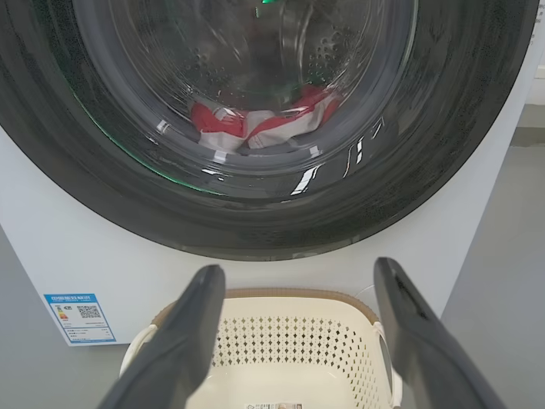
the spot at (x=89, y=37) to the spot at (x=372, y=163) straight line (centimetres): 27.7
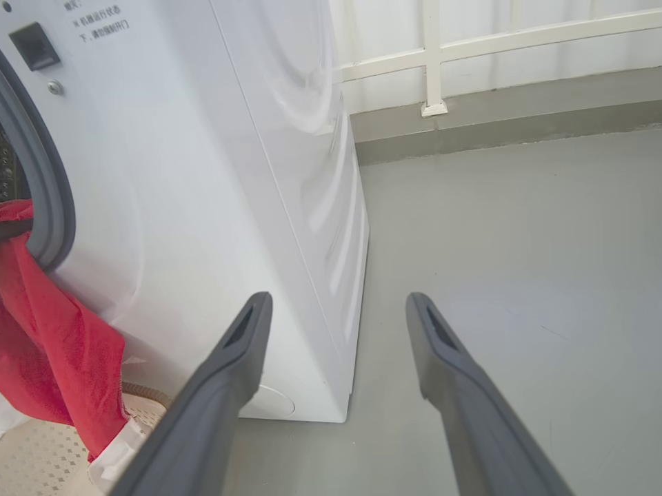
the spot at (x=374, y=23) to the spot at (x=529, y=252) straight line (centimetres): 62.6
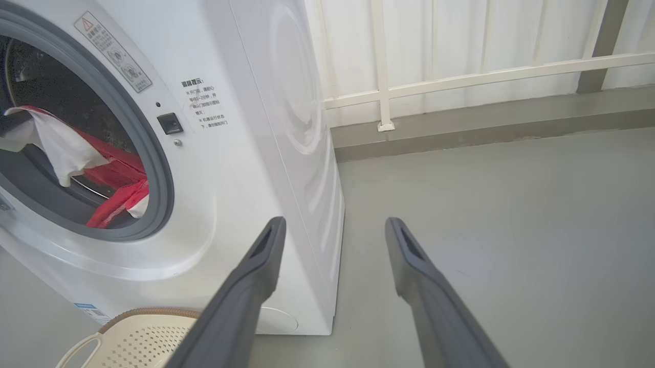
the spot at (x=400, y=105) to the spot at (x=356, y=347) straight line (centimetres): 90.1
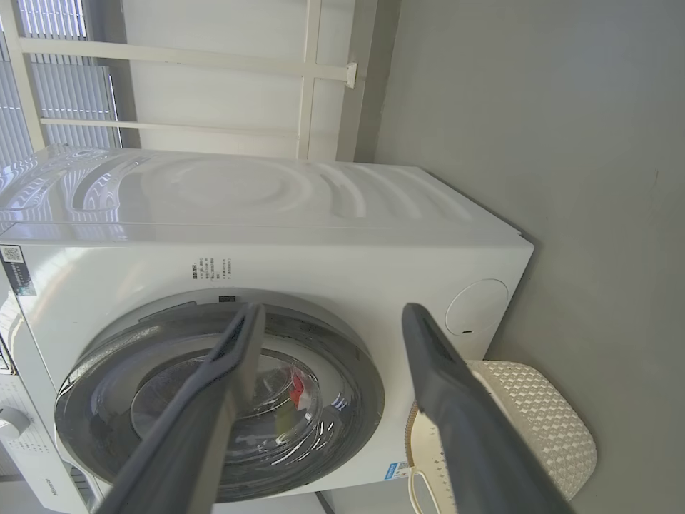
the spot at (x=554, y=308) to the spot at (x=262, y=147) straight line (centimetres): 90.4
